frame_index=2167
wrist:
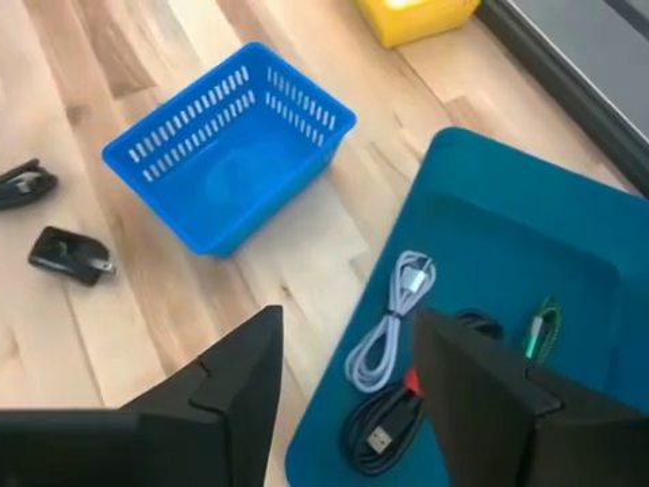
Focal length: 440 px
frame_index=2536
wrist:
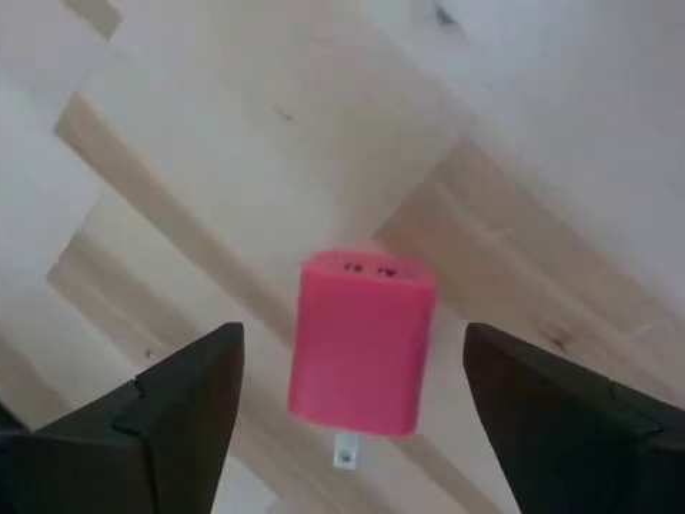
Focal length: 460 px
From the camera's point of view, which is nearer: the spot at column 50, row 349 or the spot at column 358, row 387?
The spot at column 358, row 387.
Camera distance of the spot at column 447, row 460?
Approximately 14.5 centimeters.
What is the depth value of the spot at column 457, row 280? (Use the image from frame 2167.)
Approximately 33.8 centimeters.
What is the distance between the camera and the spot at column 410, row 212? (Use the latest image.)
Approximately 13.4 centimeters.
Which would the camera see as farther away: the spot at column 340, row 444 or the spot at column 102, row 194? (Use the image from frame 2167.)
The spot at column 102, row 194.
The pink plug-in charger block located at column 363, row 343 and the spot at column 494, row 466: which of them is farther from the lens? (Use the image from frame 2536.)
The spot at column 494, row 466.
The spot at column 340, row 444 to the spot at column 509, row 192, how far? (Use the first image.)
Approximately 21.9 centimeters.
